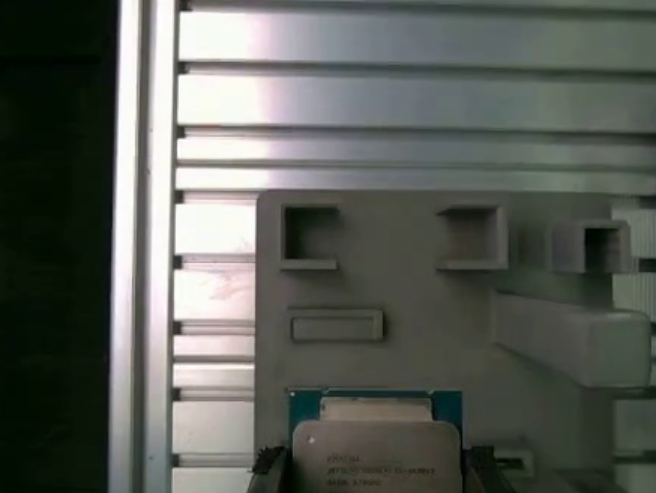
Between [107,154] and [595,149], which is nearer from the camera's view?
[595,149]

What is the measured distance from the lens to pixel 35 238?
1.180 meters

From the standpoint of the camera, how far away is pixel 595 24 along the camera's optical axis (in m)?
0.369

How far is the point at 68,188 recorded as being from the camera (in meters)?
1.181

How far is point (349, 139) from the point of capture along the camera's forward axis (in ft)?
1.203

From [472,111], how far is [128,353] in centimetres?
25.7

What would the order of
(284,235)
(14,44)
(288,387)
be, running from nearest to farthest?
(284,235) < (288,387) < (14,44)

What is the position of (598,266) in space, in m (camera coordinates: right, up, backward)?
(0.158, -0.012, -0.345)

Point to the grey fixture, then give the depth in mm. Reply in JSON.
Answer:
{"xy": [431, 304], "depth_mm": 358}

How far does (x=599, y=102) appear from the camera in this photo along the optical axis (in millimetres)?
368

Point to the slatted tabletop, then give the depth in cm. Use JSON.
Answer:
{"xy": [431, 32], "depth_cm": 36.7}

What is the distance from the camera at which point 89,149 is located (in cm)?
118.1

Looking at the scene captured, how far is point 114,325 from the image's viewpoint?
0.360 metres

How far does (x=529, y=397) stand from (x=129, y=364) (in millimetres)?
242

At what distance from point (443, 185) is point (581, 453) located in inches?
7.22

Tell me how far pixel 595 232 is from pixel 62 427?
112.6 cm

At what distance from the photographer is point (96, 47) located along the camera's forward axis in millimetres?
1163

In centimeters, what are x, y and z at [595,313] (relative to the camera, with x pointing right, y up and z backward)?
(10.1, -2.5, -22.4)

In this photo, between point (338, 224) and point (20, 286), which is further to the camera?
point (20, 286)
